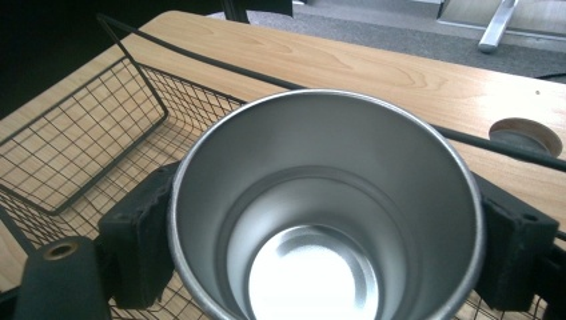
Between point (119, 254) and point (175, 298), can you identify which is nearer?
point (119, 254)

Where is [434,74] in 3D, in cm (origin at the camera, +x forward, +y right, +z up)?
(30.8, 16.2, 9.2)

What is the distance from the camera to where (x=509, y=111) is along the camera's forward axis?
0.858ft

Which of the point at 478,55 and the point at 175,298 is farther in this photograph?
the point at 478,55

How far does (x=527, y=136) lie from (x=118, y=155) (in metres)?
0.396

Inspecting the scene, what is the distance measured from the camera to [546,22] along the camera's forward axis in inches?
52.49

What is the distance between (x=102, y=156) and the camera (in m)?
0.307

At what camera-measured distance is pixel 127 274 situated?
64 mm

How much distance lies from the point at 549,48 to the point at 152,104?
166.3 centimetres

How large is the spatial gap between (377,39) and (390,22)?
17.7 cm

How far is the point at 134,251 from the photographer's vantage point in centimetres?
6.2

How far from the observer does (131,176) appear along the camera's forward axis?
0.286 m

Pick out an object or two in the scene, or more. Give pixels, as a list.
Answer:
- cup (327, 206)

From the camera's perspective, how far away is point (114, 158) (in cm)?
30.1

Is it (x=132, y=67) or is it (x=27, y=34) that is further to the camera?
(x=27, y=34)

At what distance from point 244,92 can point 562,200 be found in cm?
29.7

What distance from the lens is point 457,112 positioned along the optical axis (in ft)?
0.887

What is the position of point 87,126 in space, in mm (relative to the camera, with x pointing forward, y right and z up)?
(345, -234, 40)
